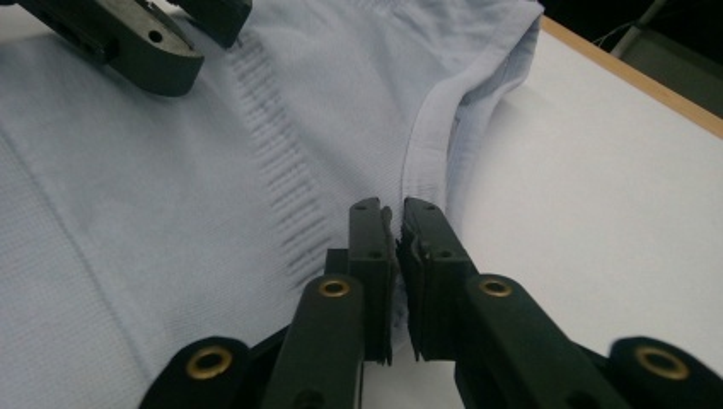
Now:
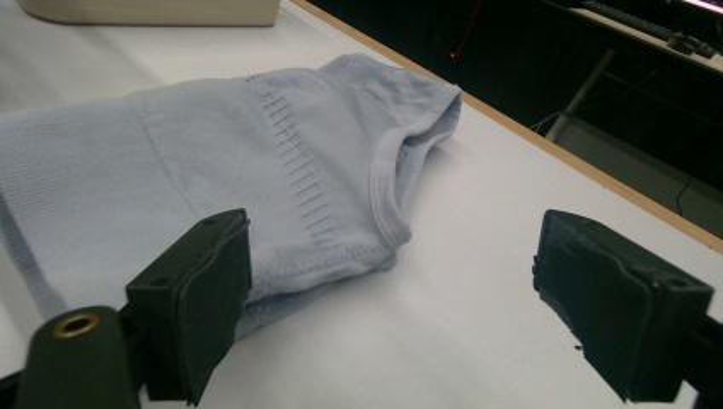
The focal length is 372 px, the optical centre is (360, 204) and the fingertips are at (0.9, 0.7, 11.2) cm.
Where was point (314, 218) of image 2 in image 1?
[309, 265]
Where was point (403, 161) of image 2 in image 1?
[454, 133]
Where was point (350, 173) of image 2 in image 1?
[371, 180]
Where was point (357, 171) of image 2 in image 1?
[382, 175]
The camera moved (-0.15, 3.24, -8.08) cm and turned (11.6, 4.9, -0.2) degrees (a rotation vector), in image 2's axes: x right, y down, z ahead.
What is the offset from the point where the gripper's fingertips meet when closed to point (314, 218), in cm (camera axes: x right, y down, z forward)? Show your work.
Match in image 1: (309, 265)
Lens distortion: small
With the camera's turn undone = (309, 265) rotated by (-11.6, -4.9, 0.2) degrees = (272, 348)
Shift in y = 348 − 218 = 130 px
Pixels from centre = 348 − 204 = 144 px
Depth = (focal length × move down − pixels from centre × move ahead) ÷ shift = (372 × 3.24 − 144 × (-8.08)) ÷ 130 = (1205.28 − (-1163.52)) ÷ 130 = 2368.8 ÷ 130 = 18.2 cm
Right of the camera = (x − centre x) × depth ÷ focal length = (314 − 360) × 18.2 ÷ 372 = -2.3 cm
Down from the camera = (y − centre y) × depth ÷ focal length = (218 − 204) × 18.2 ÷ 372 = 0.7 cm
From the fingertips = (right, down, depth) − fingertips = (-2.3, 0.7, 18.2) − (0.9, 0.7, 11.2) = (-3.2, 0.0, 7.0) cm
Between the fingers? no
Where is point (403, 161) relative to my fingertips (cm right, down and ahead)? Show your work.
Match in image 1: (454, 133)
Lens distortion: small
With the camera's turn undone = (454, 133) rotated by (-11.6, -4.9, 0.2) degrees = (419, 210)
Shift in y = 210 − 161 = 49 px
Pixels from centre = 210 − 204 = 6 px
Depth = (focal length × move down − pixels from centre × move ahead) ÷ shift = (372 × 3.24 − 6 × (-8.08)) ÷ 49 = (1205.28 − (-48.48)) ÷ 49 = 1253.76 ÷ 49 = 25.6 cm
Right of the camera = (x − centre x) × depth ÷ focal length = (403 − 360) × 25.6 ÷ 372 = 3.0 cm
Down from the camera = (y − centre y) × depth ÷ focal length = (161 − 204) × 25.6 ÷ 372 = -3.0 cm
From the fingertips = (right, down, depth) − fingertips = (3.0, -3.0, 25.6) − (0.9, 0.7, 11.2) = (2.1, -3.7, 14.4) cm
Between the fingers? no
